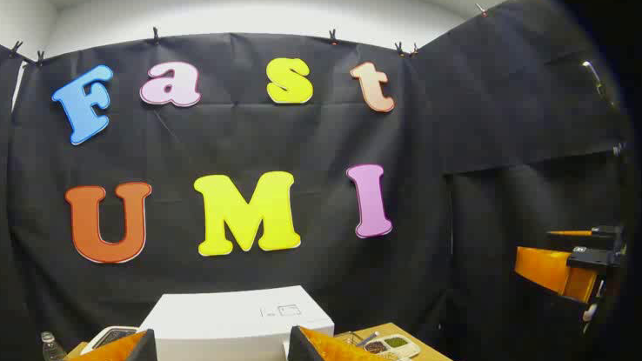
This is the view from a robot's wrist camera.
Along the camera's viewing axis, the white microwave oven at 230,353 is 0.38 m out.
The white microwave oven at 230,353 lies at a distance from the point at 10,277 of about 0.76 m.
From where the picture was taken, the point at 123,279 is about 0.62 m away.
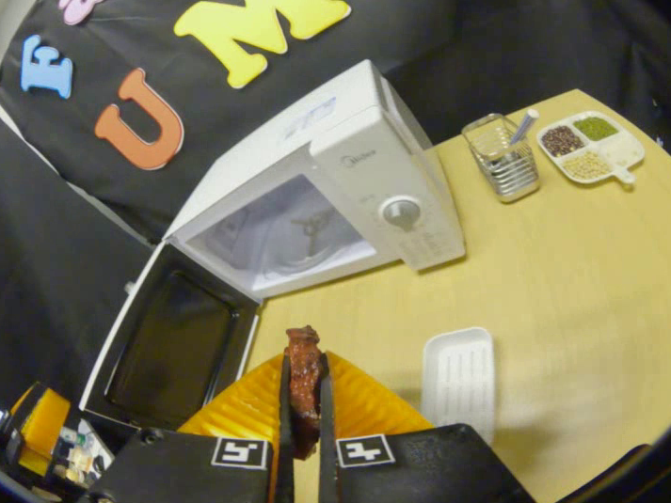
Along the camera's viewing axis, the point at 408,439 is 0.07 m out.
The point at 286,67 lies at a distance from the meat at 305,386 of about 0.71 m.
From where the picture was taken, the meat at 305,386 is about 0.11 m away.
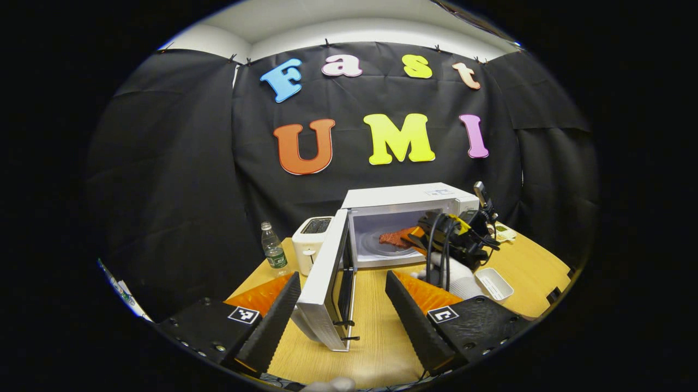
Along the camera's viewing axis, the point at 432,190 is 0.52 m out.
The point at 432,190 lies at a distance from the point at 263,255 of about 0.89 m.
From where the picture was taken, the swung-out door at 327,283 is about 0.16 m away.
